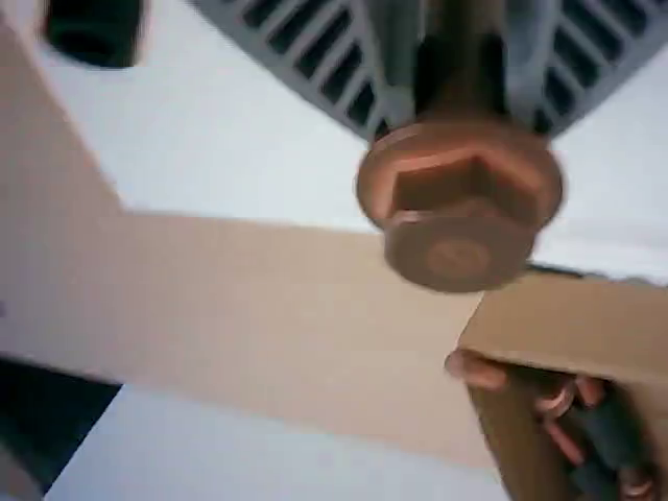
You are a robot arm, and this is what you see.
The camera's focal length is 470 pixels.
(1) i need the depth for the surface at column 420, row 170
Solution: Estimated at 8.1 cm.
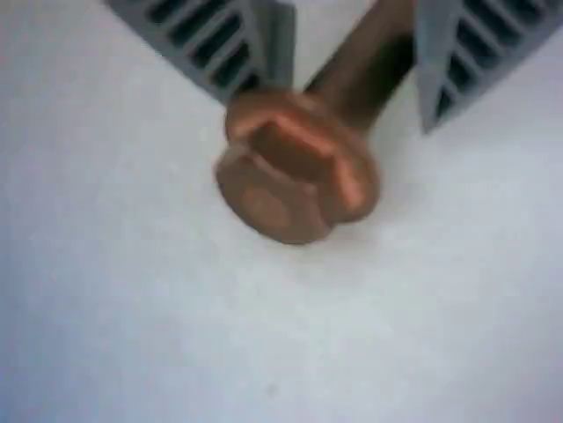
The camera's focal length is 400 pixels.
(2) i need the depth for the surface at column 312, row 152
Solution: Estimated at 7.2 cm.
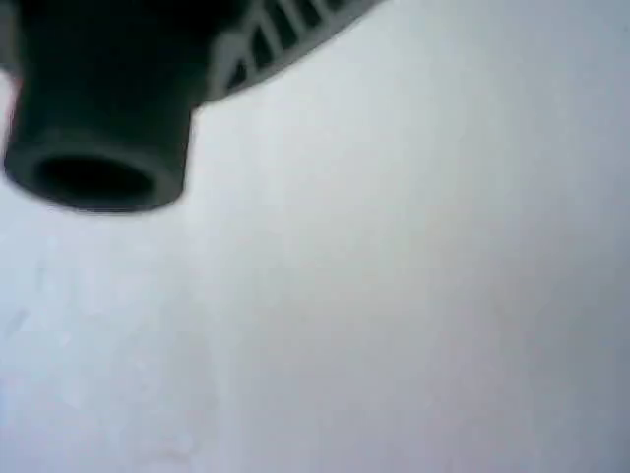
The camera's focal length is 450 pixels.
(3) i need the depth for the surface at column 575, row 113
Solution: Estimated at 20.0 cm.
